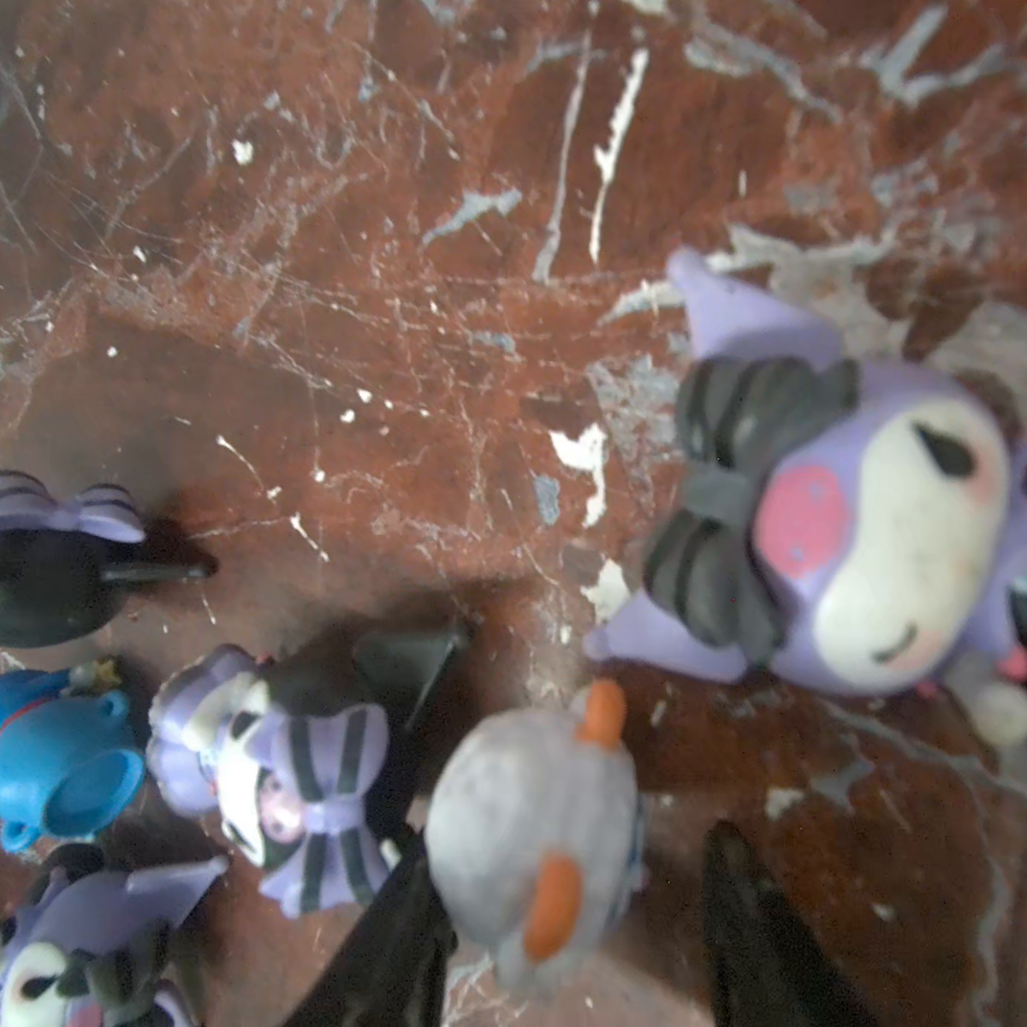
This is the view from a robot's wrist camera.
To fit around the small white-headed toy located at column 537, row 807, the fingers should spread 3 centimetres.
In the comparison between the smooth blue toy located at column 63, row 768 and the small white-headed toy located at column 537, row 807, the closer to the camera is the small white-headed toy.
